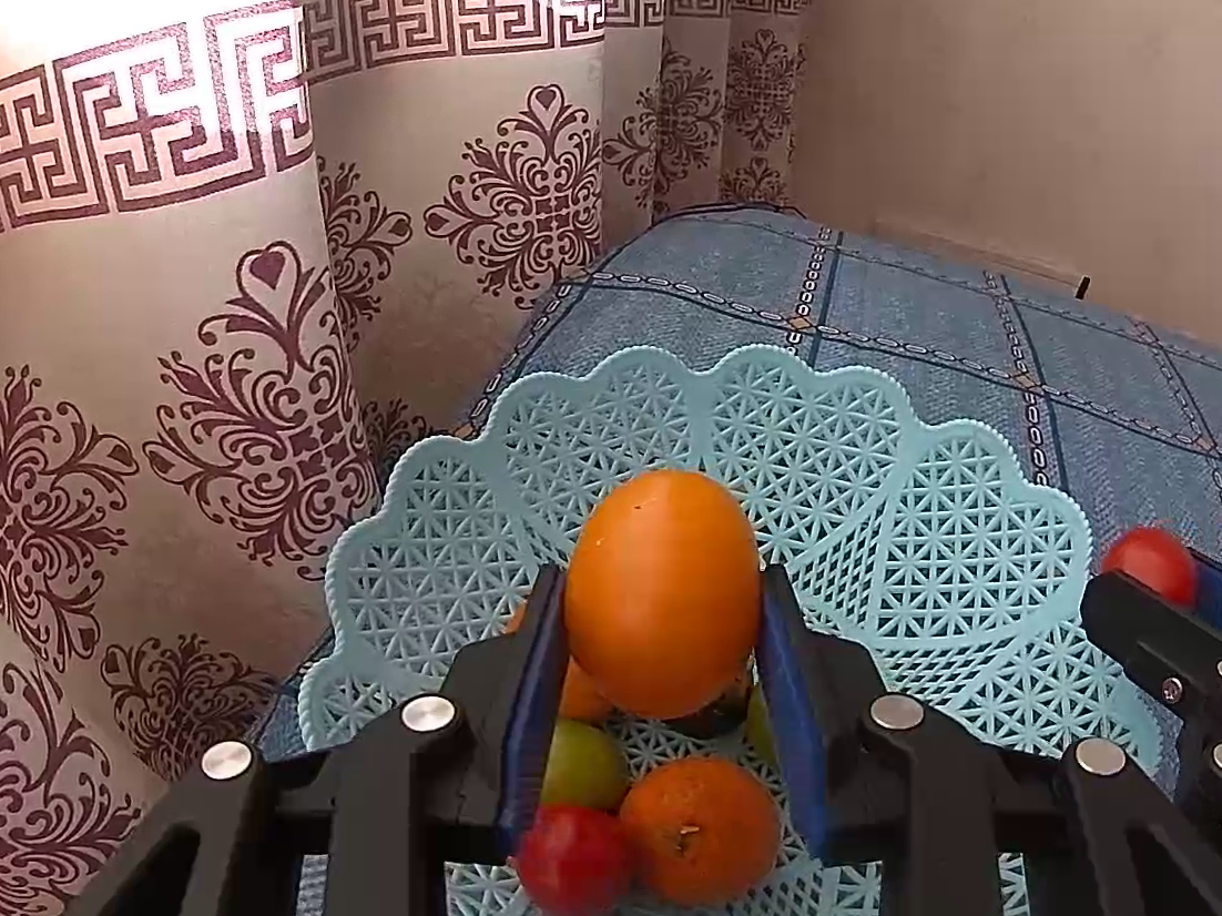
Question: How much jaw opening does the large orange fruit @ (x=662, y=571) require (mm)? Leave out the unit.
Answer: 32

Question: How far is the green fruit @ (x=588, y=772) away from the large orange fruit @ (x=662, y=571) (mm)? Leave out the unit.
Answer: 74

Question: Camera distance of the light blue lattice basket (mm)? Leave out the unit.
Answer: 216

